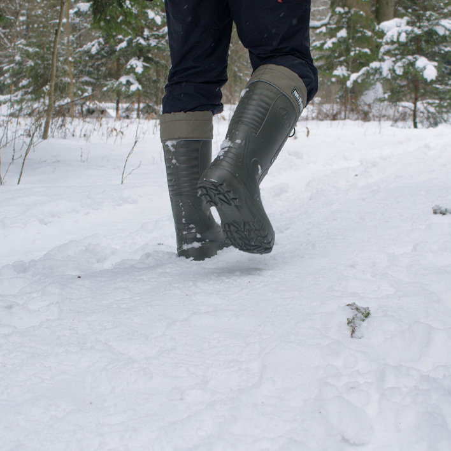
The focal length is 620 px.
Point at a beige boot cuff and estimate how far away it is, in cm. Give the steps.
Location: (283, 83)
Opposite edges: (258, 67), (306, 99)
Span in pixels = √((306 - 258)² + (99 - 67)²) = 58 px
Actual span ≈ 16.6 cm
Depth = focal length · actual span / span in pixels = 620 · 16.6 / 58 = 177.4 cm
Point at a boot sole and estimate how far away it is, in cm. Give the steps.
Location: (238, 213)
Opposite edges: (209, 174), (267, 252)
Span in pixels = √((267 - 209)² + (252 - 174)²) = 97 px
Actual span ≈ 27.8 cm
Depth = focal length · actual span / span in pixels = 620 · 27.8 / 97 = 177.7 cm
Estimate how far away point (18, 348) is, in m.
1.392
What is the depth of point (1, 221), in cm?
253.8
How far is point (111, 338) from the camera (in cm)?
143.1
